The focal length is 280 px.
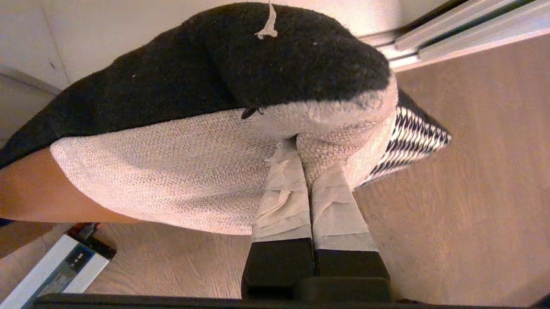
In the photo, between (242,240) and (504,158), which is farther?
(504,158)

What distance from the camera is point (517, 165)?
3.619ft

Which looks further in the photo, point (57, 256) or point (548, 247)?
point (548, 247)

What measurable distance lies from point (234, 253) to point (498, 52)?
1.254 m

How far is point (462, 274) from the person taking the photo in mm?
956

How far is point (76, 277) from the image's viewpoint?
58.7 centimetres

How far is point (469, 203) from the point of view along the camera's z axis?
3.314 feet

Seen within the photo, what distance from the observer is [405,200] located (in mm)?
918

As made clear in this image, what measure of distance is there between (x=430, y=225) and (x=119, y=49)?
3.404 ft

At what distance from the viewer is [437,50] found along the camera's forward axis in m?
0.700

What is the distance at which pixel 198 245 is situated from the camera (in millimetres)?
704

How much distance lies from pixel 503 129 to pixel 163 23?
4.117ft

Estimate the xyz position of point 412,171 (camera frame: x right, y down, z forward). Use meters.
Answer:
(0.462, 0.044, 0.924)

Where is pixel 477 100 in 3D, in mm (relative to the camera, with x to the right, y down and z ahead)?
(779, -219, 1053)

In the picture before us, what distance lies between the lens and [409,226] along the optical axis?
0.916 m

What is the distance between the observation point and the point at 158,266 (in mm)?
672

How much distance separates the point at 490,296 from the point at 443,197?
0.388m

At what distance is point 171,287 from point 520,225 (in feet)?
4.067

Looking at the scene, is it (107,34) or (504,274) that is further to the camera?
(504,274)

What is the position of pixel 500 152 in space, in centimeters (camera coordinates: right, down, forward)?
(88.6, -2.0, 107.7)

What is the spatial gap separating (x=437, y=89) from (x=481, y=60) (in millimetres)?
266
